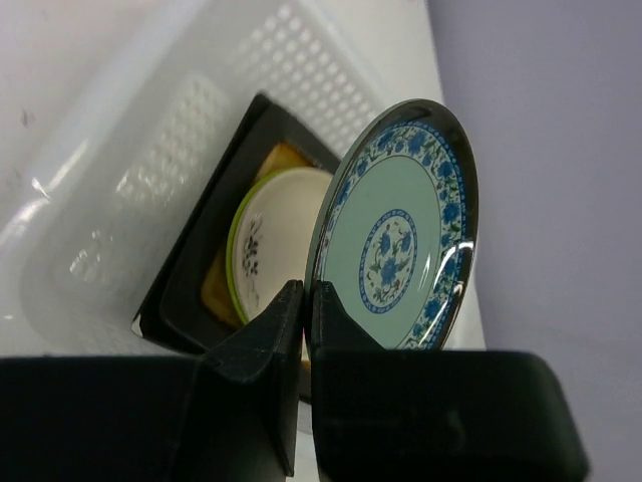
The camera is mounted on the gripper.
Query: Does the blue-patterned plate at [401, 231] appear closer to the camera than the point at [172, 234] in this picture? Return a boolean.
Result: True
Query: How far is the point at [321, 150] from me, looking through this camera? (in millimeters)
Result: 321 millimeters
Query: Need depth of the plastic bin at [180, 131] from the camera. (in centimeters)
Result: 27.0 centimeters
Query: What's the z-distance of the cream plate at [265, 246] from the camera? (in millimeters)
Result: 273 millimeters
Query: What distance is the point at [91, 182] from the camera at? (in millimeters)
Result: 236 millimeters
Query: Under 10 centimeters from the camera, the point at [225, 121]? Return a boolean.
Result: False
